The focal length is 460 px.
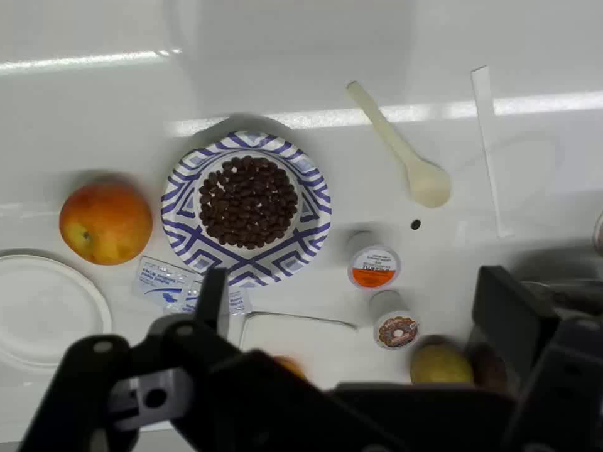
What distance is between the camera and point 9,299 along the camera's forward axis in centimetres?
45.4

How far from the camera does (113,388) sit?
0.307ft

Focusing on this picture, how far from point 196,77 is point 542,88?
0.998ft

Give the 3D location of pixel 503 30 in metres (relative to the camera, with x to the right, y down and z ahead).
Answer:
(0.168, -0.164, 0.401)

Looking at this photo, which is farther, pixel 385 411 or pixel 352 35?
pixel 352 35

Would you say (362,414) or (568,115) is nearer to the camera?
(362,414)

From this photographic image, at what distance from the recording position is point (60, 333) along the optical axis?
1.575 ft

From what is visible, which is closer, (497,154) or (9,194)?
(9,194)

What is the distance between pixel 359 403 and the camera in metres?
0.091

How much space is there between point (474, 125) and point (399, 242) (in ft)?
0.433

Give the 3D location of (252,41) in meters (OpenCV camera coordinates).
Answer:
(-0.041, -0.152, 0.379)

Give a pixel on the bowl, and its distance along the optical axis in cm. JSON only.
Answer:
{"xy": [313, 201], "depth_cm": 42.1}

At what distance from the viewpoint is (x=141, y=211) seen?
394 mm

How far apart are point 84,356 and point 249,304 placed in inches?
15.68

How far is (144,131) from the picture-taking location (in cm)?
40.0

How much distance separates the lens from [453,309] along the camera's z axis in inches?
20.93

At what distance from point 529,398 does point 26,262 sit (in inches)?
18.27

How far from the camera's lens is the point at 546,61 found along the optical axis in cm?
41.7
